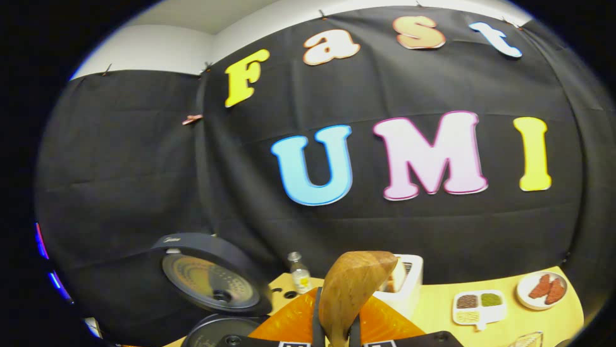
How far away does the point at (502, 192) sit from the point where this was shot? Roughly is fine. Somewhere near 46 centimetres.
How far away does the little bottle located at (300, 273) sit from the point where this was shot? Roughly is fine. Somewhere near 61 centimetres.
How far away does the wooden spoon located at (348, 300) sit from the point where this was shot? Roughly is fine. Somewhere near 8 centimetres.
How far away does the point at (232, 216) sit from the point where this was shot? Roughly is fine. Somewhere near 104 centimetres.
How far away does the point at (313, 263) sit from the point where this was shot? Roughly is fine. Somewhere near 79 centimetres.
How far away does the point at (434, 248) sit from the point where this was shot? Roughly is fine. Somewhere near 57 centimetres.
